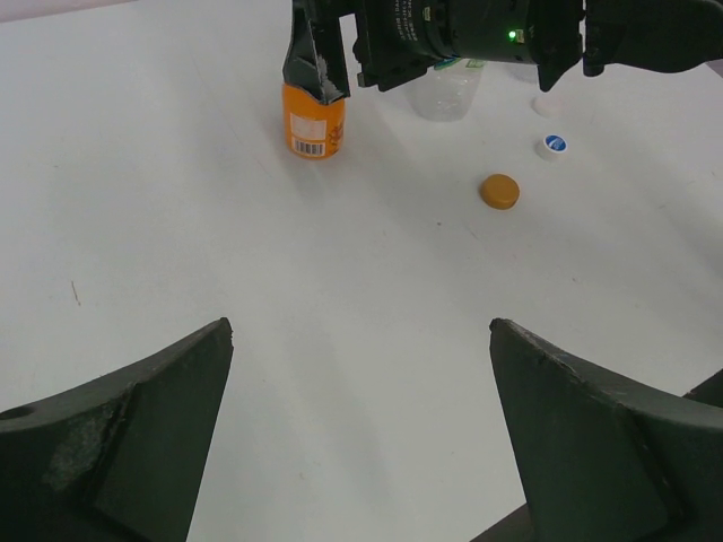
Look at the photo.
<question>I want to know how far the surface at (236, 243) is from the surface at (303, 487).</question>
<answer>approximately 0.221 m</answer>
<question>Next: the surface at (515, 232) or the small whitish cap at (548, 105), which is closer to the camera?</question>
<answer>the surface at (515, 232)</answer>
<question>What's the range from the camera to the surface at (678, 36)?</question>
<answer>approximately 0.189 m</answer>
